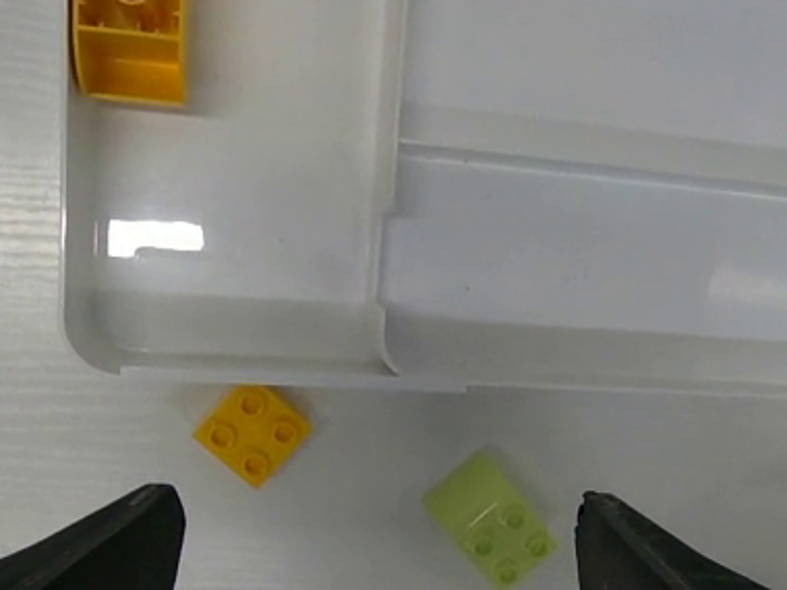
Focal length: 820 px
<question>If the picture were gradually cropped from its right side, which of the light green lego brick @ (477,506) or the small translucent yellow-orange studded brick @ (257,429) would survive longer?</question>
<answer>The small translucent yellow-orange studded brick</answer>
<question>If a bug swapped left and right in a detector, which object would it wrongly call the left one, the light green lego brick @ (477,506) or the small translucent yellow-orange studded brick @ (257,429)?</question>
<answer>The light green lego brick</answer>
